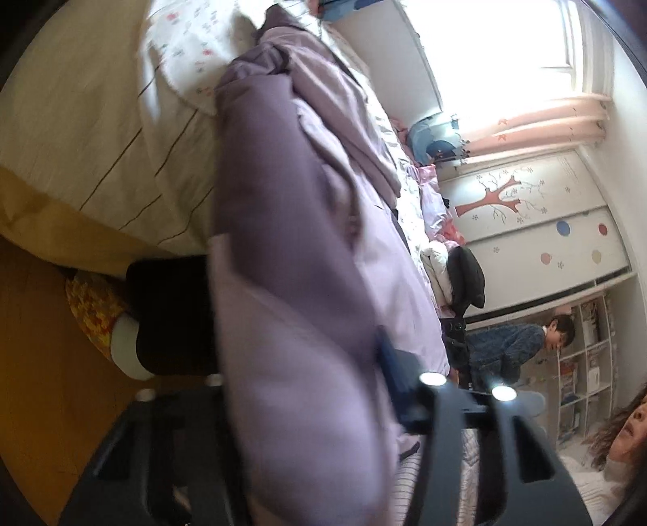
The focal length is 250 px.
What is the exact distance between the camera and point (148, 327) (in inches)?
10.76

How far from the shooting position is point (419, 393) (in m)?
0.07

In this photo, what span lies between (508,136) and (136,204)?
2.00 metres

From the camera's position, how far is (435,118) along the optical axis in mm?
1262

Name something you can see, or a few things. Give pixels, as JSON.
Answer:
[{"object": "striped cream bedcover", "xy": [81, 134]}, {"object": "wooden floor", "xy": [36, 364]}]

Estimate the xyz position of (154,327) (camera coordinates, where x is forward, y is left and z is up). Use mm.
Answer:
(272, 227, -75)

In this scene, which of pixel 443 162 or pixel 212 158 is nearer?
pixel 212 158

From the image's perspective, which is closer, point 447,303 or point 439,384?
point 439,384

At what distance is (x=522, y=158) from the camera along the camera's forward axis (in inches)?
55.92

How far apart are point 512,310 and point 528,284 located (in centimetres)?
23.3

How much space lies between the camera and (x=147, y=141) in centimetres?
11.7

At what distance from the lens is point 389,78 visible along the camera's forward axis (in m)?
1.06

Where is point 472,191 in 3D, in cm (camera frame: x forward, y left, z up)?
(167.5, -119.8, 64.3)

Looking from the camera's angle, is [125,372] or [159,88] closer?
[159,88]

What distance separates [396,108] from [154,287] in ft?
5.25

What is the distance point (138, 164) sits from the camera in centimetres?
12.5

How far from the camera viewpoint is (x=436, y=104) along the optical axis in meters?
1.21

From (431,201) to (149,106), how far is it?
1384 mm
